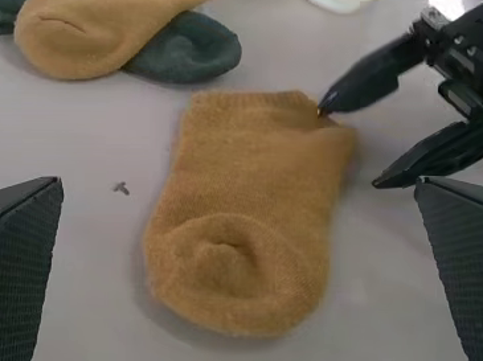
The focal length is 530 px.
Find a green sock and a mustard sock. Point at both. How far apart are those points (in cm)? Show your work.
Green sock: at (195, 49), depth ≈ 32.4 cm
Mustard sock: at (236, 241), depth ≈ 20.1 cm
Difference in the image plane ≈ 9.9 cm
Depth difference = 32.4 - 20.1 = 12.3 cm
Straight-line distance = sqrt(difference in the image plane^2 + depth difference^2) = sqrt(9.9^2 + 12.3^2) = 15.8 cm
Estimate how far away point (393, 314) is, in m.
0.207
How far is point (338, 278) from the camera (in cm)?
21.7
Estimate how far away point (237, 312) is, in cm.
17.8
